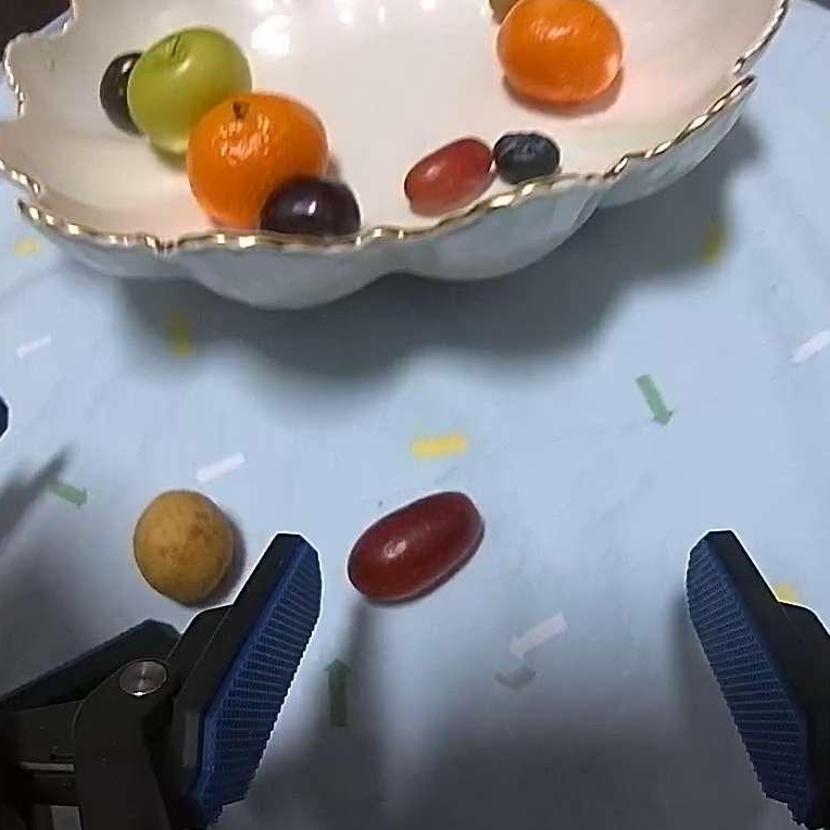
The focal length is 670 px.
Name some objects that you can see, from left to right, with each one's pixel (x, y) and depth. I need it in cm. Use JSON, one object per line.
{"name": "blueberry", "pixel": [114, 80], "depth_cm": 21.8}
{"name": "green apple", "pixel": [186, 73], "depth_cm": 20.1}
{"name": "blueberry", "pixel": [309, 206], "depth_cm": 18.0}
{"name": "blueberry", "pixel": [525, 156], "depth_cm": 20.7}

